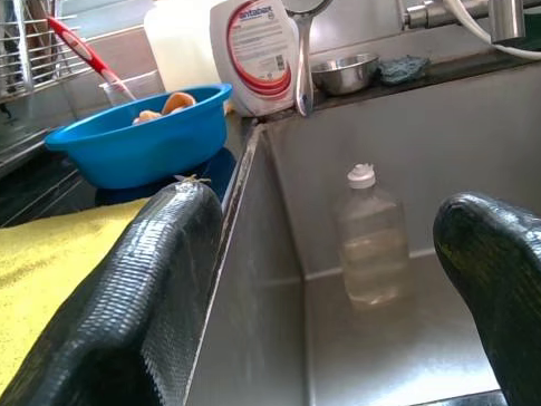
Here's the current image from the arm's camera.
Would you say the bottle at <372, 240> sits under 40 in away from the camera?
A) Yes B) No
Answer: A) Yes
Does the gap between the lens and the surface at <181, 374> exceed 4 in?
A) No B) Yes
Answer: A) No
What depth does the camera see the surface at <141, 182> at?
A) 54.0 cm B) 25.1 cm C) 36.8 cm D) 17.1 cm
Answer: C) 36.8 cm
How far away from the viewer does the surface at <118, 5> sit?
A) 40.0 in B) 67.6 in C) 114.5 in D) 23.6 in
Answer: D) 23.6 in
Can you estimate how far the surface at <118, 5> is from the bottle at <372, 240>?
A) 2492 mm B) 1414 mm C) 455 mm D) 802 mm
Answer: C) 455 mm
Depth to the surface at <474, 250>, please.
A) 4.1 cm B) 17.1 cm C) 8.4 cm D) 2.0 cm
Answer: C) 8.4 cm
